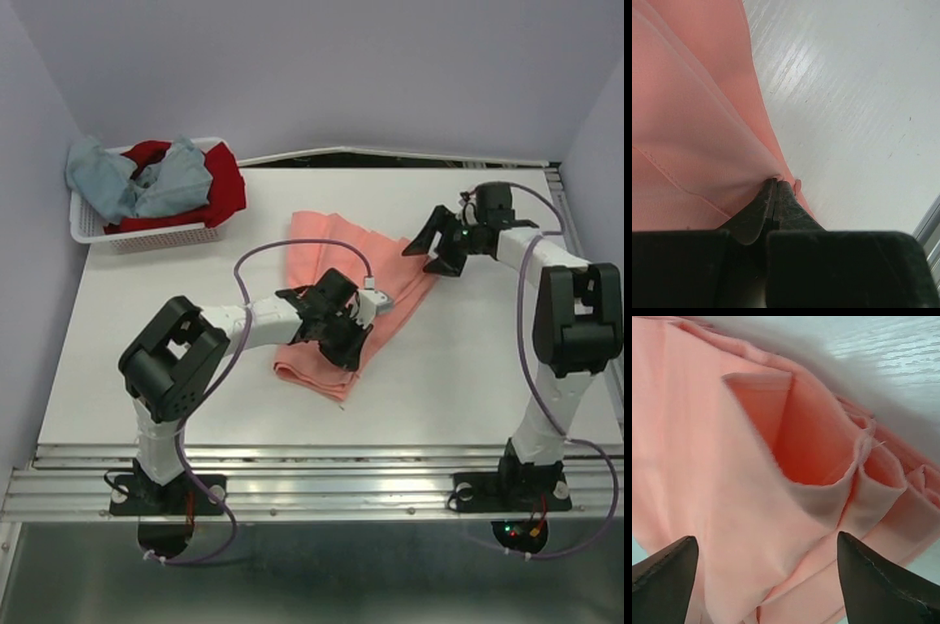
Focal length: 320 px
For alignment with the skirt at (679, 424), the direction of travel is left.
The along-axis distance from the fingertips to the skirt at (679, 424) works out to 11 cm.
